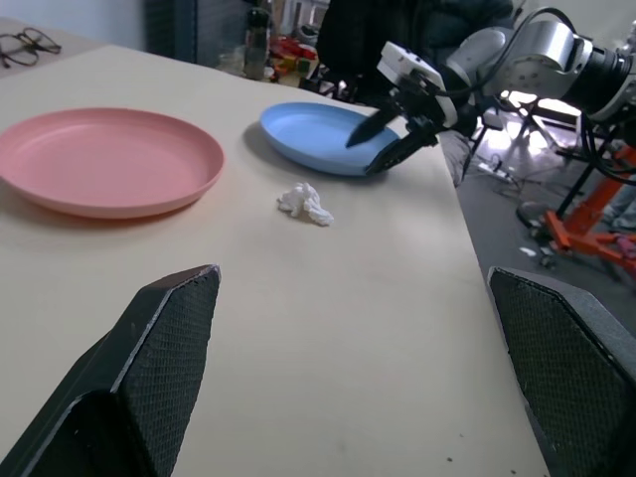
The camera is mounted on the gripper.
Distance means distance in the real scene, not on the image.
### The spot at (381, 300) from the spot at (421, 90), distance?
23.4 cm

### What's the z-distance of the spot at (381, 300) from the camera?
30.1 cm

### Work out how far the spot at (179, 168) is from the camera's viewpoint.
39.3 cm

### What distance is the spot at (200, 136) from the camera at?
42.2 cm

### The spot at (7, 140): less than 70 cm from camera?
yep

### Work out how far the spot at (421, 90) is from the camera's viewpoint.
40.3 cm

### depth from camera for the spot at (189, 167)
39.5 cm

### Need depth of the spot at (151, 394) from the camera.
6.4 cm

